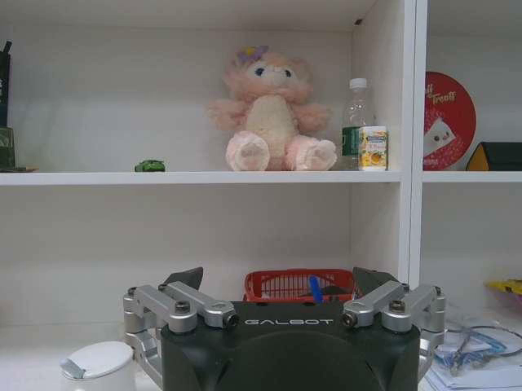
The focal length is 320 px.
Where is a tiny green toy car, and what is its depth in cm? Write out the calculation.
Position in the image: (150, 165)
Edges: (134, 166), (165, 166)
Apparent size = 165 - 134 = 31 px
Actual size ≈ 6.0 cm
Depth = focal length * actual size / apparent size = 320 * 6.0 / 31 = 61.9 cm
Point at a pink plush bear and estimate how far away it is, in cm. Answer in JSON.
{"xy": [272, 110], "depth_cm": 62.6}
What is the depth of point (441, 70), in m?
0.767
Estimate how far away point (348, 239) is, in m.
0.782
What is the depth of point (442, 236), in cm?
80.3
